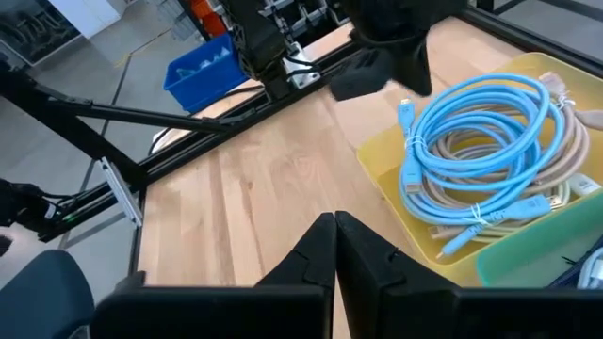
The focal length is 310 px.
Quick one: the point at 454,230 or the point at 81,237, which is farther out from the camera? the point at 81,237
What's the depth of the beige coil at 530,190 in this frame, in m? 0.28 m
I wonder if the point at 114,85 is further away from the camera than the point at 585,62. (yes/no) yes
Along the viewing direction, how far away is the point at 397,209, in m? 0.39 m
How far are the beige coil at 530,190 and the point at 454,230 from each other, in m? 0.08 m
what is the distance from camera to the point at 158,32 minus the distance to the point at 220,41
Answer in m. 2.17 m
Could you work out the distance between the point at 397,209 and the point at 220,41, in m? 2.27 m
